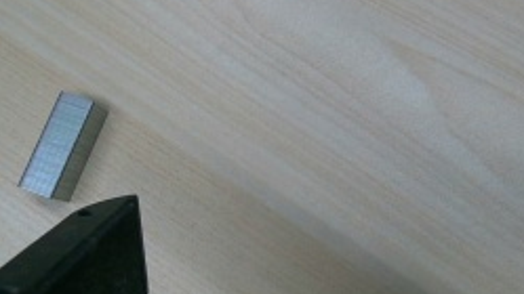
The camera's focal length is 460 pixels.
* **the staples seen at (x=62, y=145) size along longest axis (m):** 0.035
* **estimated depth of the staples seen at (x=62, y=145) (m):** 0.145
